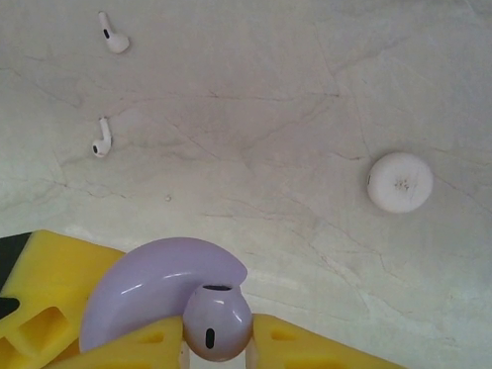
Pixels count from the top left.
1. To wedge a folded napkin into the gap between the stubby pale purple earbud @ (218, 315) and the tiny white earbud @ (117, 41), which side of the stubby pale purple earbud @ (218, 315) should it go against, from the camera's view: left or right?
left
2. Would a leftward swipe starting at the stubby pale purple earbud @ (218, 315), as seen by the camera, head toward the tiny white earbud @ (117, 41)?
yes
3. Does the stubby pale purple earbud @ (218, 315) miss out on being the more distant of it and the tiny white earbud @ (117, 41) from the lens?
yes
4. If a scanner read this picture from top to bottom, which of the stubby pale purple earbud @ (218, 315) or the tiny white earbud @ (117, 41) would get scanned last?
the stubby pale purple earbud
